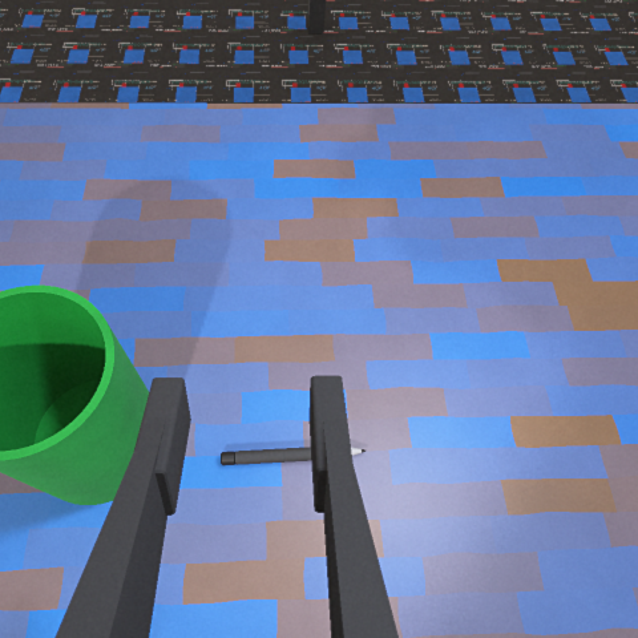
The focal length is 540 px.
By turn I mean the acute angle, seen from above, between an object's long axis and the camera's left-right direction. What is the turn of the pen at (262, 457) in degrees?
5
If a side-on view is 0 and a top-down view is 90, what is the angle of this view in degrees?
62
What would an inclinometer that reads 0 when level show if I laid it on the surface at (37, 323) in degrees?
90
